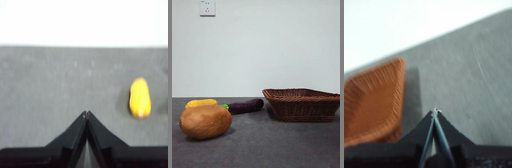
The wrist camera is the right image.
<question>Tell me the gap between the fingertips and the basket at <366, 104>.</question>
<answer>Roughly 37.3 centimeters.</answer>
